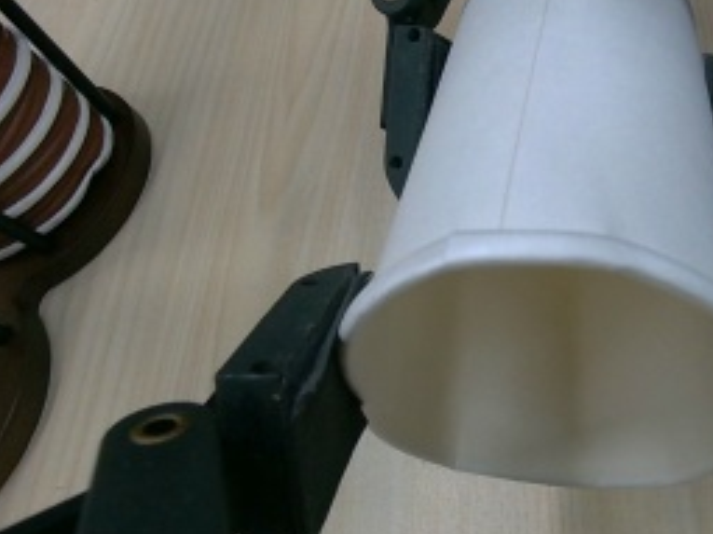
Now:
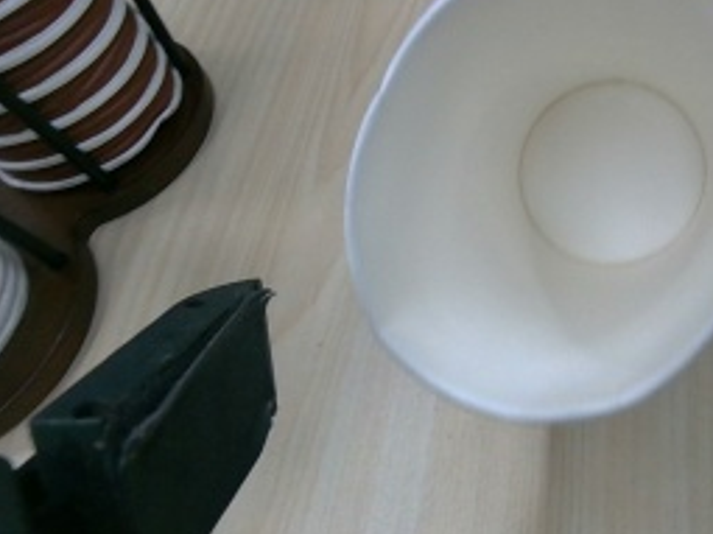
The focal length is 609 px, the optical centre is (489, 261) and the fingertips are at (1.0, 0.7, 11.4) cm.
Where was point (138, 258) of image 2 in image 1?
[88, 319]
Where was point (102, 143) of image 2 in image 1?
[31, 206]
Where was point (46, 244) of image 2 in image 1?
out of view
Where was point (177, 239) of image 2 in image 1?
[126, 292]
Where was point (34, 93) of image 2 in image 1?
out of view
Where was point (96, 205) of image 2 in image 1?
[38, 270]
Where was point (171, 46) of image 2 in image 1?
[94, 92]
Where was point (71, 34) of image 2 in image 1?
out of view
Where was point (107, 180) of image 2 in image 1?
[46, 242]
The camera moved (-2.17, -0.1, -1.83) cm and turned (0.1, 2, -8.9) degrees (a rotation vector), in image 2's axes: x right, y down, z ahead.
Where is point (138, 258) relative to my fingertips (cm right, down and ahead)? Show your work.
Same point in image 1: (88, 319)
Lens distortion: small
With the camera's turn undone = (88, 319) rotated by (-0.1, -2, 8.9) degrees = (52, 256)
Disparity in x = 52 - 138 = -86 px
Pixels from centre = 52 - 489 = -437 px
Depth = (focal length * move right - pixels from centre * move ahead) / disparity = (609 * (-2.17) - (-437) * (-1.83)) / (-86) = (-1321.53 - 799.71) / (-86) = -2121.24 / (-86) = 24.7 cm
Right of the camera: about -14.4 cm
Down from the camera: about -0.1 cm
Offset = (right, down, depth) - fingertips = (-14.4, -0.1, 24.7) - (1.0, 0.7, 11.4) = (-15.4, -0.8, 13.3) cm
Between the fingers? no
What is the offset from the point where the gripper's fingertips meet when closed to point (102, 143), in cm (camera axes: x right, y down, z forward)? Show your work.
Same point in image 1: (31, 206)
Lens distortion: small
With the camera's turn undone = (31, 206) rotated by (-0.1, -2, 8.9) degrees = (12, 132)
Disparity in x = 12 - 102 = -90 px
Pixels from centre = 12 - 489 = -477 px
Depth = (focal length * move right - pixels from centre * move ahead) / disparity = (609 * (-2.17) - (-477) * (-1.83)) / (-90) = (-1321.53 - 872.91) / (-90) = -2194.44 / (-90) = 24.4 cm
Right of the camera: about -15.7 cm
Down from the camera: about -4.7 cm
Offset = (right, down, depth) - fingertips = (-15.7, -4.7, 24.4) - (1.0, 0.7, 11.4) = (-16.7, -5.4, 13.0) cm
Between the fingers? no
